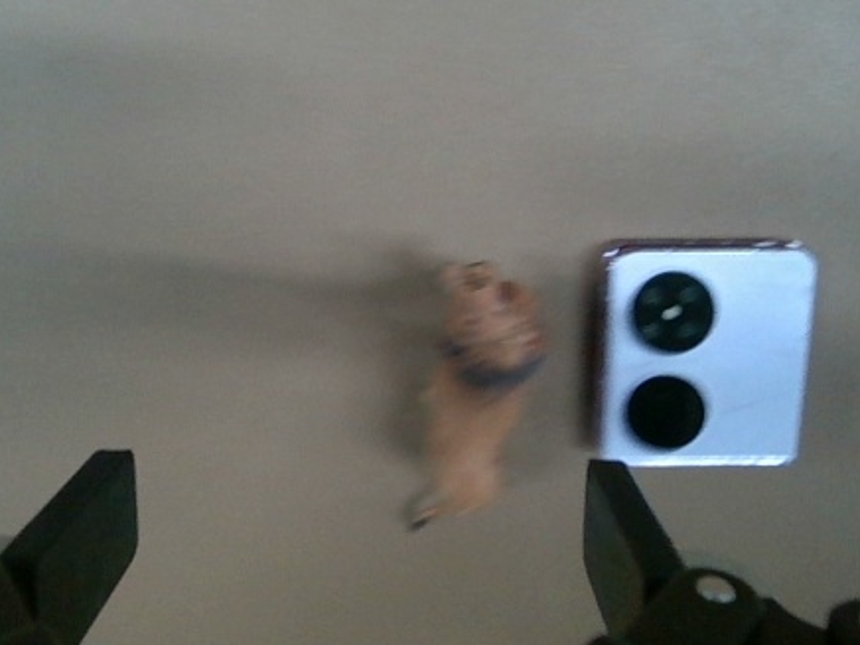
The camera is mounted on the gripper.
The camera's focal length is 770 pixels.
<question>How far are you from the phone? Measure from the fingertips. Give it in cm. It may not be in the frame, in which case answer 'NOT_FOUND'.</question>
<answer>About 15.6 cm.</answer>
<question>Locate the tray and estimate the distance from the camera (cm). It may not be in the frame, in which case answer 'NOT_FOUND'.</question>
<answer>NOT_FOUND</answer>
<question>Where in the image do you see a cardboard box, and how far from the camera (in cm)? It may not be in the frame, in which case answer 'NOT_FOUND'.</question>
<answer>NOT_FOUND</answer>
